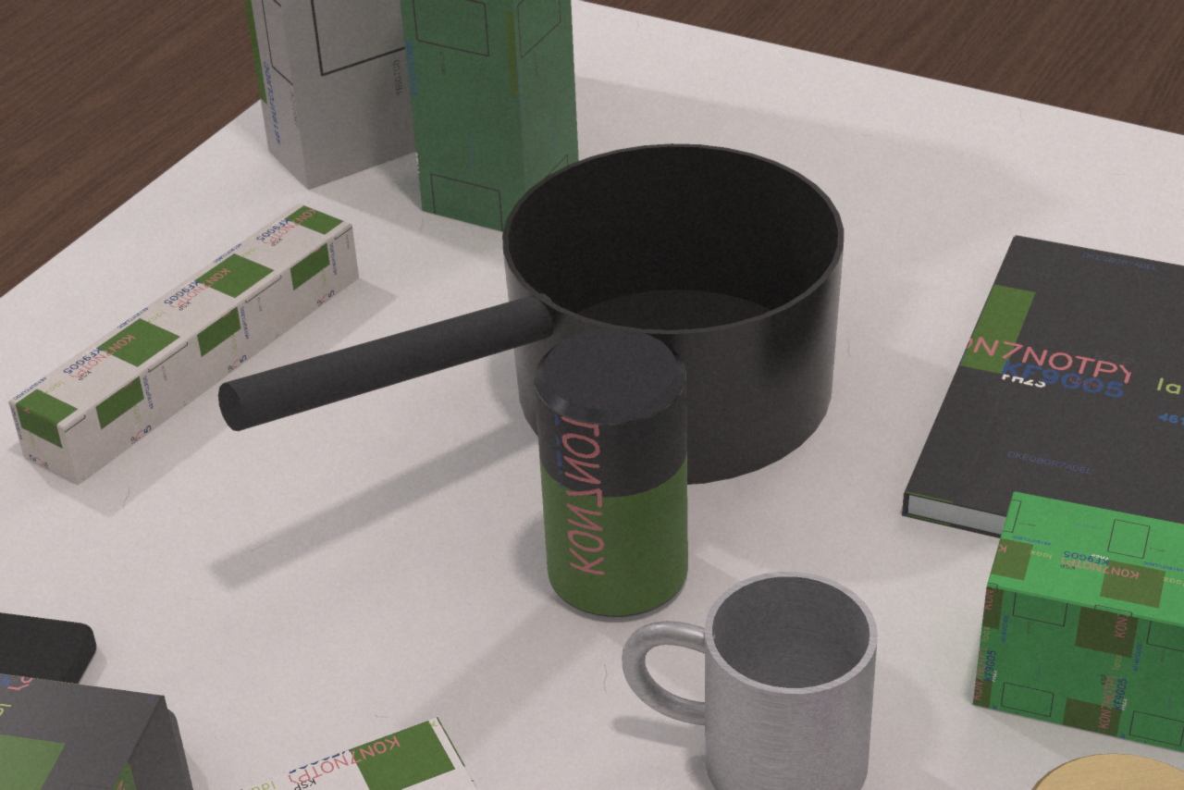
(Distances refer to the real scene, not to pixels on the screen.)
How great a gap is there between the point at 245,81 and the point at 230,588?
5.707 ft

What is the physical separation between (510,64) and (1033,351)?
32.2 cm

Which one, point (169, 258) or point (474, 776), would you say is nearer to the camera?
point (474, 776)

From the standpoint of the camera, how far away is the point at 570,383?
86.0cm

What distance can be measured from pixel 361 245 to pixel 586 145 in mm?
168

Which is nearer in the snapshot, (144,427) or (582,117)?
(144,427)

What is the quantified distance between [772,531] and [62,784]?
423 millimetres

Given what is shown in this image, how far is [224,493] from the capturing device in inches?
39.33

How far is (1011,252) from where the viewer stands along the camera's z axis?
1112mm

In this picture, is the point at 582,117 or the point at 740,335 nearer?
the point at 740,335

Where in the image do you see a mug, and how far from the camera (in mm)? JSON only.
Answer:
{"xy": [778, 651], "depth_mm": 853}

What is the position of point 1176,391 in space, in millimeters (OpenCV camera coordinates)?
(295, -2, 1010)

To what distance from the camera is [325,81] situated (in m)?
1.185

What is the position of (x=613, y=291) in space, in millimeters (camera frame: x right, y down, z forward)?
(12, -57, 1108)

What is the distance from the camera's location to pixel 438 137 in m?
1.154

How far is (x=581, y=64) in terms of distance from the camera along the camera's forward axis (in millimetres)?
1330

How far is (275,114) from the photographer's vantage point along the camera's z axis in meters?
1.219

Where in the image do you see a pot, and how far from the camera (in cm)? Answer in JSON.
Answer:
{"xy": [641, 272], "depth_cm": 110.6}

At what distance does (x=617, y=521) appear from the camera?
0.878 meters
